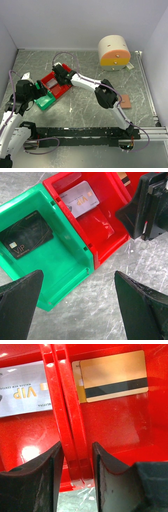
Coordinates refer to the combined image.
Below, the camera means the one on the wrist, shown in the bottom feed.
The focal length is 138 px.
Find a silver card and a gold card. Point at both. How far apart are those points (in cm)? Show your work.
Silver card: pixel (14, 394), depth ≈ 16.0 cm
Gold card: pixel (114, 375), depth ≈ 17.5 cm
Gap in the image plane ≈ 12.3 cm
Depth gap = 17.5 − 16.0 = 1.5 cm
Straight-line distance = √(gap in the image plane² + depth gap²) = √(12.3² + 1.5²) = 12.4 cm
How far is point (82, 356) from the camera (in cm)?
16.9
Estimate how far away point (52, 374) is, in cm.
10.6
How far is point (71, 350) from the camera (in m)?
0.163
